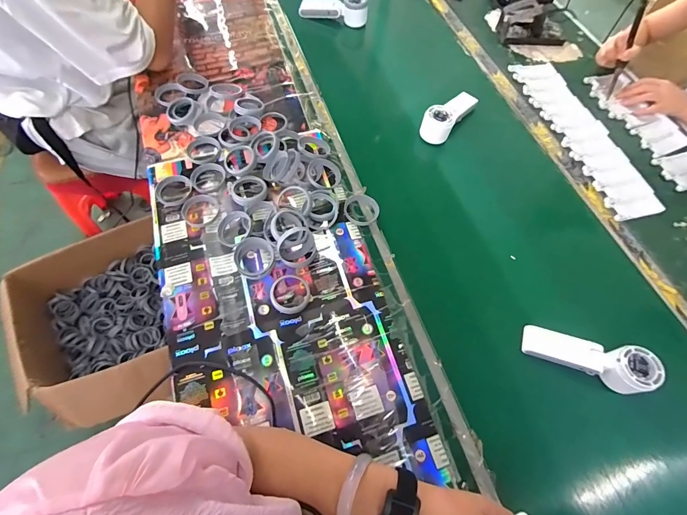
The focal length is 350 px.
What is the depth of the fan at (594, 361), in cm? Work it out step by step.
Opposite edges: (521, 349), (666, 377)
True span: about 21.2 cm
Apparent span = sqrt((666 - 521)^2 + (377 - 349)^2) = 148 px
Distance = focal length * true span / apparent span = 350 * 21.2 / 148 = 50.1 cm
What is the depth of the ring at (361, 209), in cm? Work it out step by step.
Opposite edges: (343, 209), (380, 209)
True span: about 6.2 cm
Apparent span = 380 - 343 = 37 px
Distance = focal length * true span / apparent span = 350 * 6.2 / 37 = 58.6 cm
